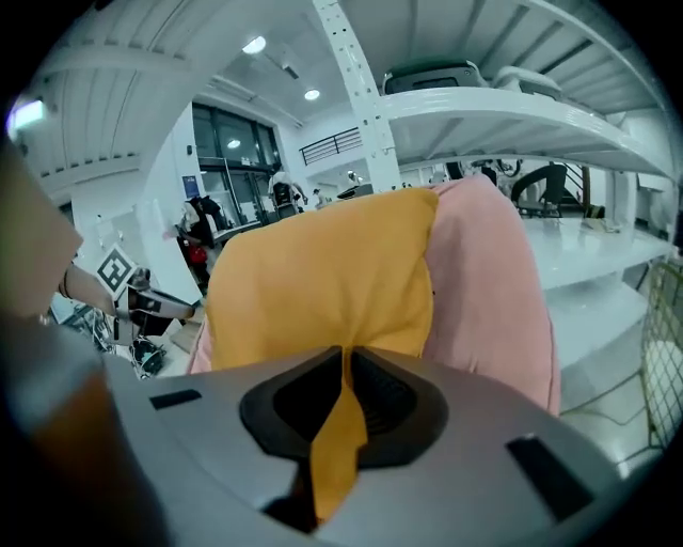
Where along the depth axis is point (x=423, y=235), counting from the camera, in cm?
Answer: Roughly 13.8 cm.
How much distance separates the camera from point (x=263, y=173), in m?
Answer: I'd estimate 4.140 m.
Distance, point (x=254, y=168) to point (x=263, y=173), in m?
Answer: Estimated: 0.336 m.
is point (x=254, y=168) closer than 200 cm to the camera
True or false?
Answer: False
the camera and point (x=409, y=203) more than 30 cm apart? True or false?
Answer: False
